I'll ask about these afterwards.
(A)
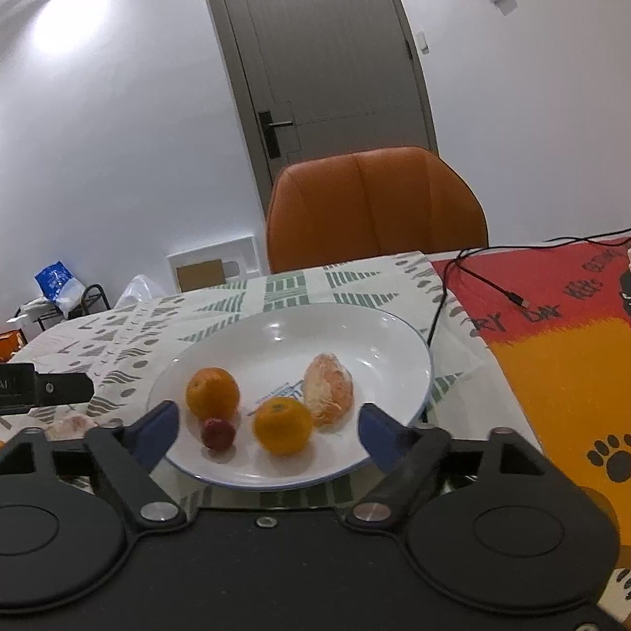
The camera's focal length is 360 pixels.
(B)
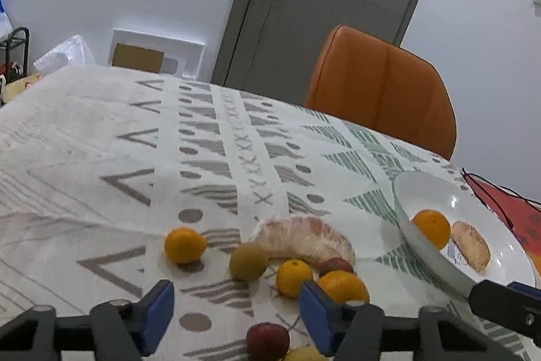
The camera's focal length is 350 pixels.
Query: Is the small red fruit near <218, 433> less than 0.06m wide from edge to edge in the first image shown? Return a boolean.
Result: True
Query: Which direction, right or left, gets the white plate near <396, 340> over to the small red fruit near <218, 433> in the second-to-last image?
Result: left
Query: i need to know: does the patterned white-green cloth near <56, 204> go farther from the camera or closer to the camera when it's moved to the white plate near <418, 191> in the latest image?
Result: farther
